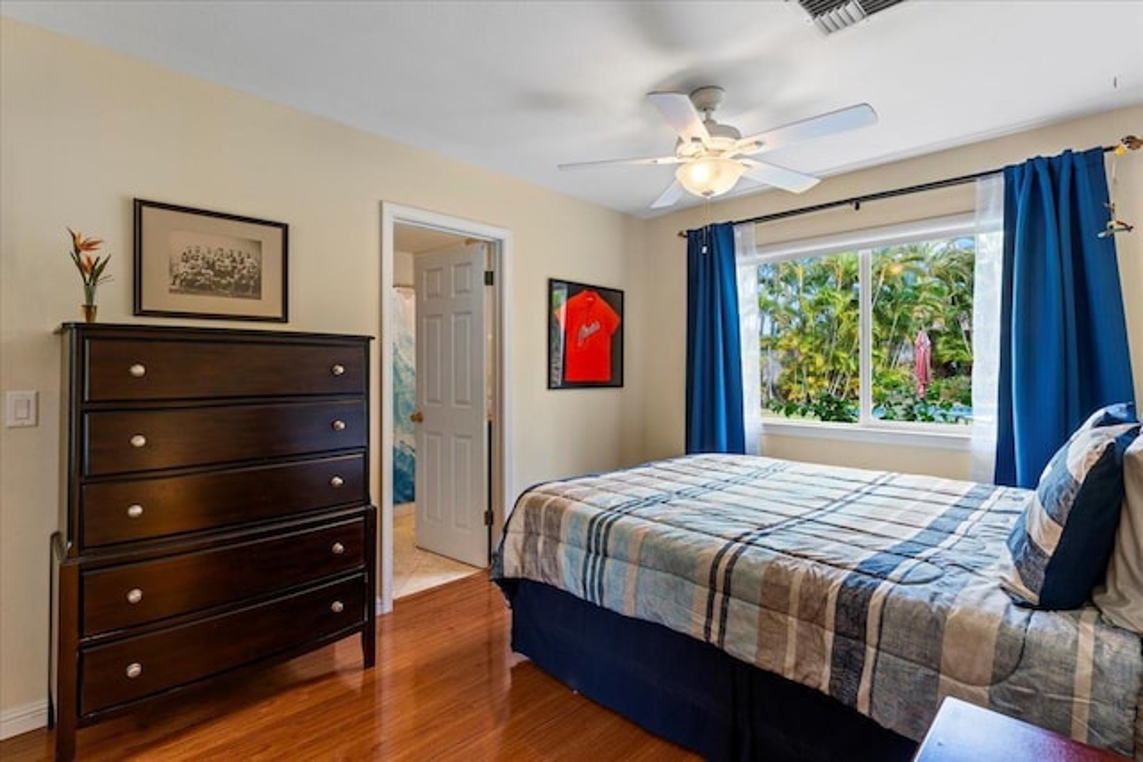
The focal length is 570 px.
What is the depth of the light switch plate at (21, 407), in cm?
198.1
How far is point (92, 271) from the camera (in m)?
2.020
